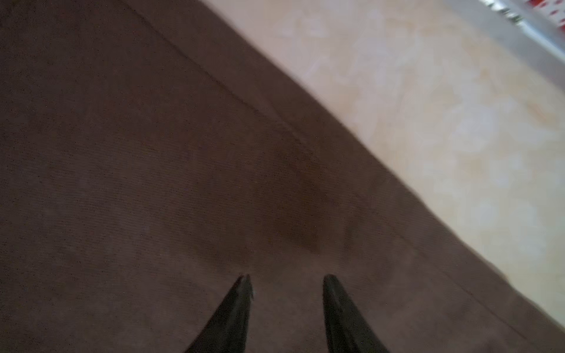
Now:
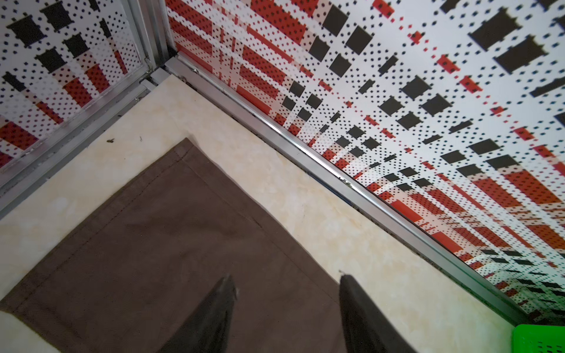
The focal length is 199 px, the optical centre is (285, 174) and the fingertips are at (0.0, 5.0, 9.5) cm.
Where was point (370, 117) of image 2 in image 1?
out of view
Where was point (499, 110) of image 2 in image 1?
out of view
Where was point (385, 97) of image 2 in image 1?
out of view
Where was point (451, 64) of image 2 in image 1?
out of view
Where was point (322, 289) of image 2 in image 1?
[445, 272]
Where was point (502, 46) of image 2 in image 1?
out of view
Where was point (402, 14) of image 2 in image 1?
out of view
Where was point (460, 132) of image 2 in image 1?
out of view
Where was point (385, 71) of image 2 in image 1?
out of view
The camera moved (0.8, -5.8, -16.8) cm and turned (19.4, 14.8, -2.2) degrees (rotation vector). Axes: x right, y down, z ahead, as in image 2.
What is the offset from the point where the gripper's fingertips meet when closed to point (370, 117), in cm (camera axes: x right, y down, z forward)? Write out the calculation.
In image 1: out of view, so can't triangulate
Depth by eye ≈ 27.6 cm
Right of the camera ≈ 11.8 cm
Down from the camera ≈ -7.5 cm
Offset = (right, down, depth) - fingertips = (11.8, -7.5, 27.6) - (0.0, 5.0, 9.5) = (11.8, -12.5, 18.1) cm
Between the fingers? no
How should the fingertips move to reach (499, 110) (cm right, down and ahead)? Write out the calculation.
In image 1: out of view, so can't triangulate
Depth by eye ≈ 19.8 cm
Right of the camera ≈ 21.4 cm
Down from the camera ≈ -6.0 cm
Offset = (right, down, depth) - fingertips = (21.4, -6.0, 19.8) - (0.0, 5.0, 9.5) = (21.4, -11.0, 10.3) cm
Between the fingers? no
